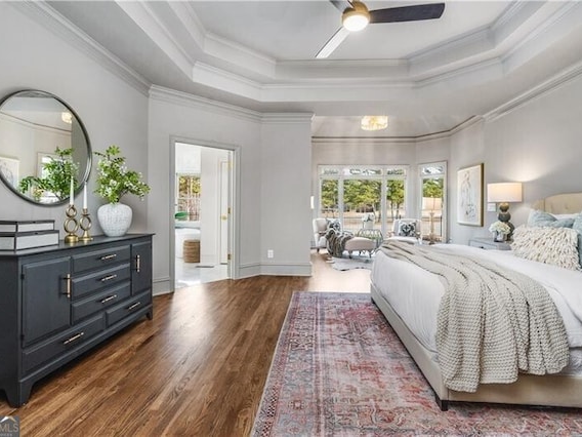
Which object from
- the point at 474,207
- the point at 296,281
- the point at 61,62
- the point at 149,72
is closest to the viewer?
the point at 61,62

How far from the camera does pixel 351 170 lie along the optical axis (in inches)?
357

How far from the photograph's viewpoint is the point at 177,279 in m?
5.06

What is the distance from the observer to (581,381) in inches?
67.0

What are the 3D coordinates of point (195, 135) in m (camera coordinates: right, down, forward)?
(-1.34, -1.15, 4.55)

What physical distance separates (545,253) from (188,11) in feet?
12.3

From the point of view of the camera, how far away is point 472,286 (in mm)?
1743

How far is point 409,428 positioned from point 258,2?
3542 millimetres

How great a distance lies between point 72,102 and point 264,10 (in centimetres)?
200

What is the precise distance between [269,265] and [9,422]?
3911 millimetres

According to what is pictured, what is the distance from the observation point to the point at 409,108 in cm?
502

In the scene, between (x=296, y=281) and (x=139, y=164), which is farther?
(x=296, y=281)

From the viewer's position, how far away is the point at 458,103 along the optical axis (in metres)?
4.86

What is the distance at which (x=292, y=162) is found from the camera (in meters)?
5.33

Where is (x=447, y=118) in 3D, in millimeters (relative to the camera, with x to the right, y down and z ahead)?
(3263, -2092, 6943)

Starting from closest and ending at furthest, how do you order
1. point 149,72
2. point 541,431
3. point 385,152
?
1. point 541,431
2. point 149,72
3. point 385,152

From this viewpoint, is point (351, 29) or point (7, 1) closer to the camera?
point (7, 1)

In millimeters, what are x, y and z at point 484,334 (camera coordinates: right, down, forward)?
(958, 578, 1653)

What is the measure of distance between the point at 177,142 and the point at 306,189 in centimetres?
210

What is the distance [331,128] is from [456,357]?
682 cm

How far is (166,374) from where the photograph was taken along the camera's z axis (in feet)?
7.05

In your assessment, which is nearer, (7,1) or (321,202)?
(7,1)

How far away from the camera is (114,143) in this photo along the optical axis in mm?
3433
